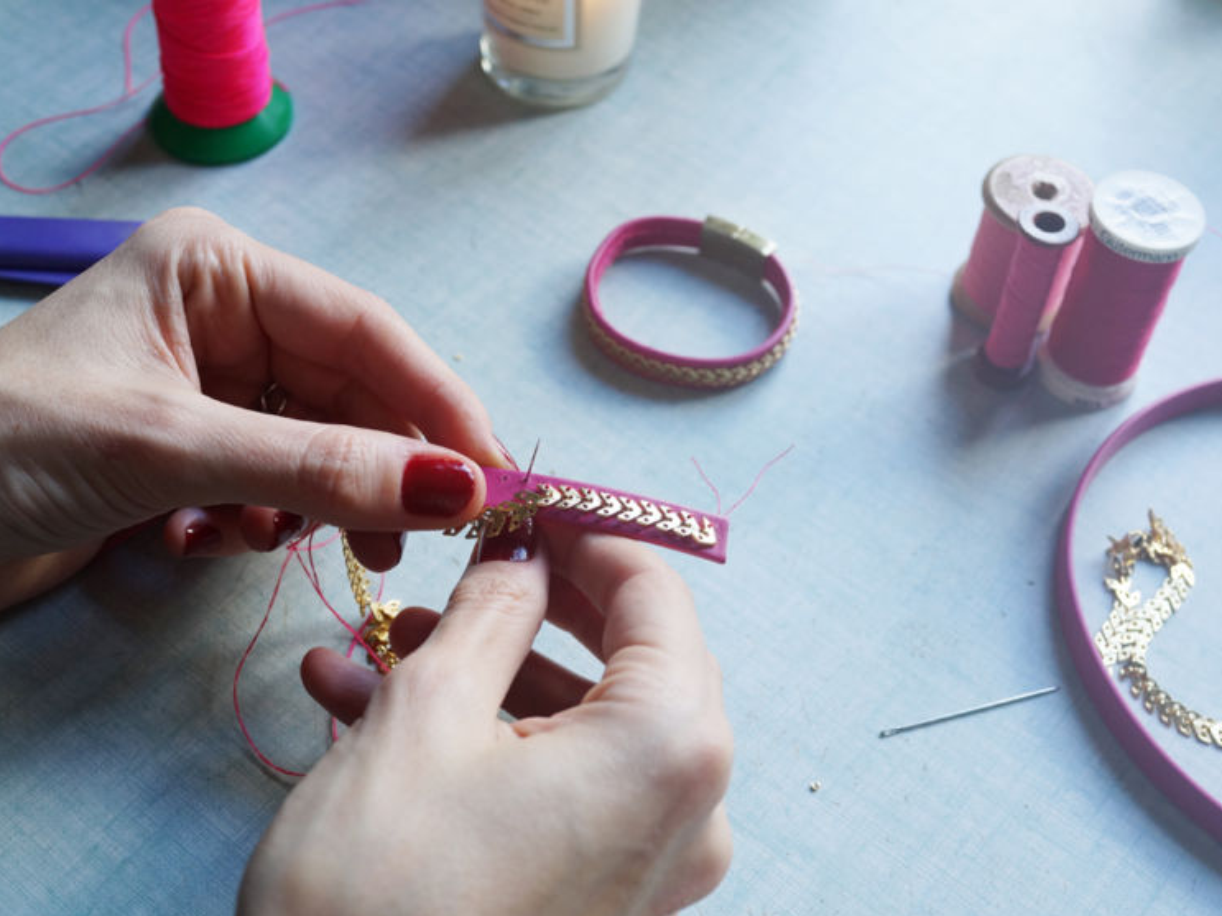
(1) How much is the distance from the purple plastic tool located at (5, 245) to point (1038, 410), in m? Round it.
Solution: about 0.31 m
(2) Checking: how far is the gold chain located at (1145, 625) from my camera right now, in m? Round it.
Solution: about 0.51 m
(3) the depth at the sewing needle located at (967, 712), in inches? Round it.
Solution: about 19 in
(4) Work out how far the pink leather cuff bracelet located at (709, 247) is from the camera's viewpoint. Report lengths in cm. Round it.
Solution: about 58 cm
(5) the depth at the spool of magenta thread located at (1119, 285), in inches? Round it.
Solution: about 20 in
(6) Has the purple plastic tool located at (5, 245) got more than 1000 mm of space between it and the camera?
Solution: no
